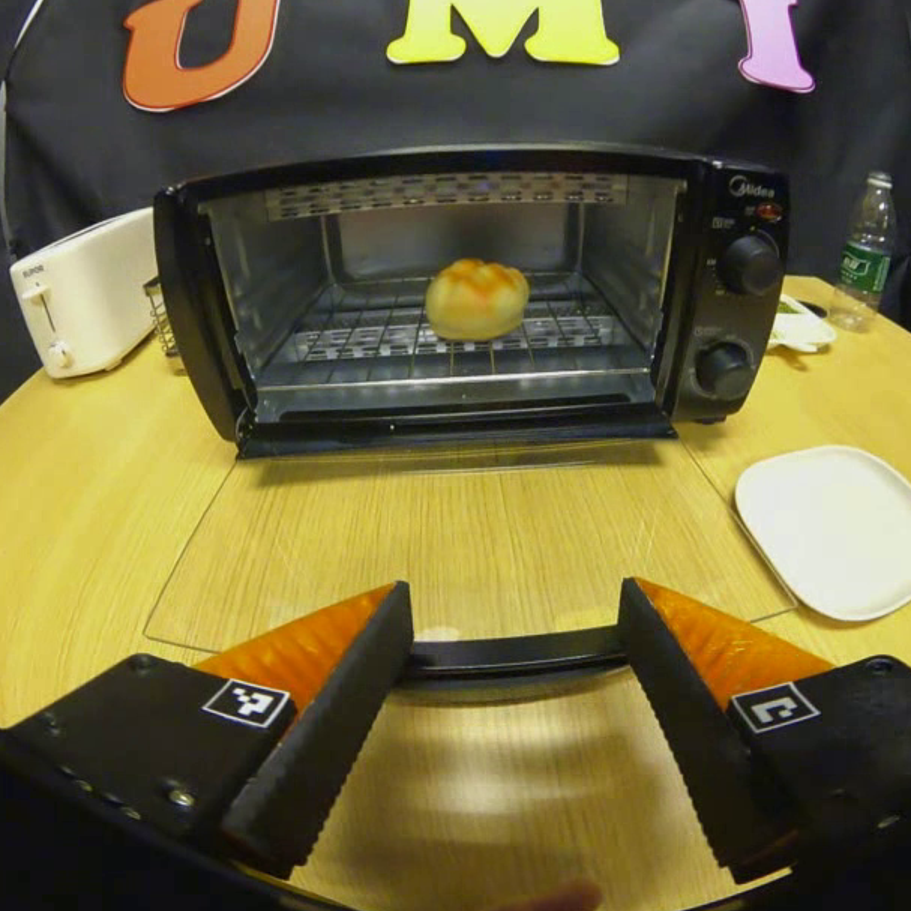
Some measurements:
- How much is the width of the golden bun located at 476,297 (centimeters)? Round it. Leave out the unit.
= 6
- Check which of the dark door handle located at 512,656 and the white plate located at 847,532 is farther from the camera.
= white plate
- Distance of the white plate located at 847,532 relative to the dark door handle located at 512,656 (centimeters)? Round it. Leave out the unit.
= 20
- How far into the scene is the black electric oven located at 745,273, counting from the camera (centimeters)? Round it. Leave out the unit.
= 22
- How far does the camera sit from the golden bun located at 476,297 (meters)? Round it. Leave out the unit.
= 0.29
